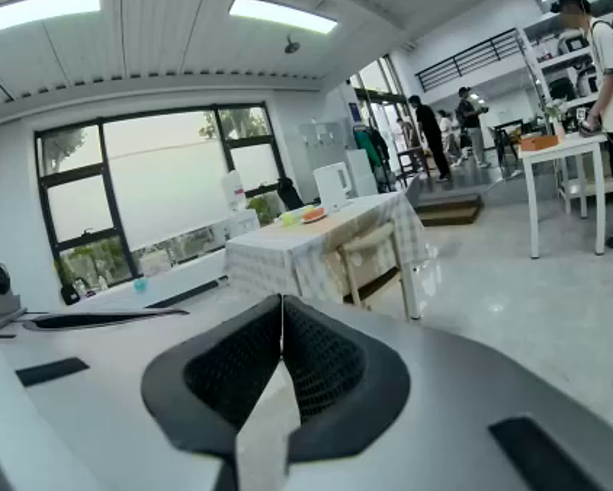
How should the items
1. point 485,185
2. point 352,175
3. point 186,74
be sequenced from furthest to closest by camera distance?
point 352,175, point 485,185, point 186,74

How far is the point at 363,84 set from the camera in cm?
426.1

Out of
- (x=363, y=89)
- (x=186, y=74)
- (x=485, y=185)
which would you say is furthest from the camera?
(x=363, y=89)

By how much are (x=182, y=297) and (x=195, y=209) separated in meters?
1.208

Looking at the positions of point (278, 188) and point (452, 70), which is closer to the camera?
point (278, 188)

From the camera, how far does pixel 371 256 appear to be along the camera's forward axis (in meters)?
1.056

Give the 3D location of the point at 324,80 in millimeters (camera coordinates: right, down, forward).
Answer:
(423, -3165, 3511)

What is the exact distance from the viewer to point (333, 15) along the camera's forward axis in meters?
1.761

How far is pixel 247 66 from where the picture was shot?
2443 millimetres

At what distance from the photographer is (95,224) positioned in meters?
2.058

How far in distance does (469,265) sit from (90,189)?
409.4cm

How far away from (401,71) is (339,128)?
9.696ft

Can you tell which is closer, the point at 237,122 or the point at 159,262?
the point at 159,262

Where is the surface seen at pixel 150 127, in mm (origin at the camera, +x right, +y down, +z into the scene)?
(-2187, -1563, 2313)

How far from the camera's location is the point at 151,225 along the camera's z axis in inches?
99.32

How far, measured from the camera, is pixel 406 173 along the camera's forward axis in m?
4.492

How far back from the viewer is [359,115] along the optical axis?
14.220 feet

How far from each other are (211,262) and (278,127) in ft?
7.985

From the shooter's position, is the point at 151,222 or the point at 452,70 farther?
the point at 452,70

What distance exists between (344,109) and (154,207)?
4.132 metres

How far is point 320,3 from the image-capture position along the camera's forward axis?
1508 millimetres

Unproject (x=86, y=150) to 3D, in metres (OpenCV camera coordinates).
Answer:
(-2.787, -1.046, 1.815)

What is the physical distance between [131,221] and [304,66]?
3627 mm
